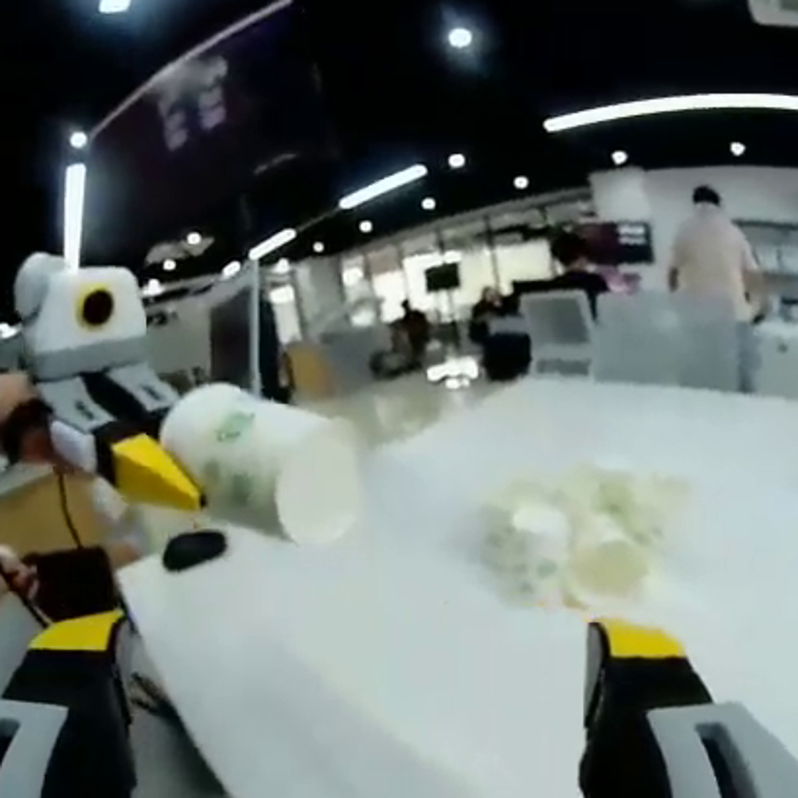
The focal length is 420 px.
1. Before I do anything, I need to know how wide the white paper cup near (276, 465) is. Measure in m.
0.052 m
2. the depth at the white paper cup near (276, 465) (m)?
0.149 m
